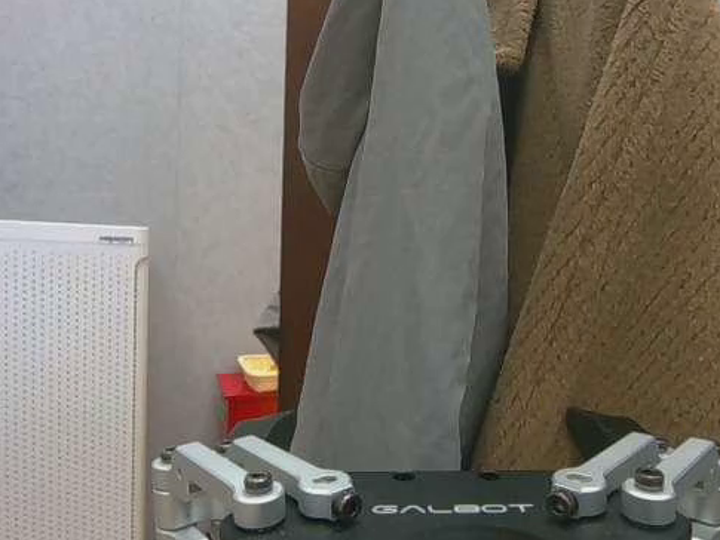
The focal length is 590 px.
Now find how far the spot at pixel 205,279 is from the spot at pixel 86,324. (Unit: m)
Close to 0.509 m.
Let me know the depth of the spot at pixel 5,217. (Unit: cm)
Roughly 160.8 cm from the viewpoint.
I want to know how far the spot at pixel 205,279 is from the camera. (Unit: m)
It's roughly 1.834 m from the lens.
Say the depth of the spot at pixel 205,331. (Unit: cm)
Maybe 184.8 cm.
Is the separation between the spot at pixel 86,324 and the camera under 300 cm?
yep
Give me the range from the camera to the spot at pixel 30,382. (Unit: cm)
The camera is 132.1 cm from the spot at pixel 30,382.
